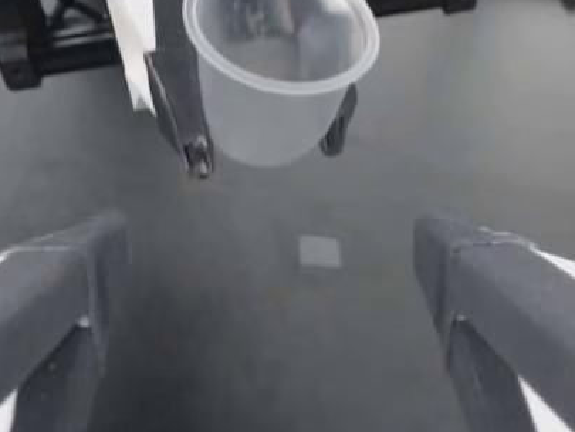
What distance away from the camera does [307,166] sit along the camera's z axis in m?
0.456

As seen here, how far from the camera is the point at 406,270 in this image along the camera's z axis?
0.409m

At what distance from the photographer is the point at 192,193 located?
0.428 meters

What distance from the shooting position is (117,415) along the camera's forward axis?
33.1 centimetres

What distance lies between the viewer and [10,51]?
0.819 ft

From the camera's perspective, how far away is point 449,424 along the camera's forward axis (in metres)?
0.350
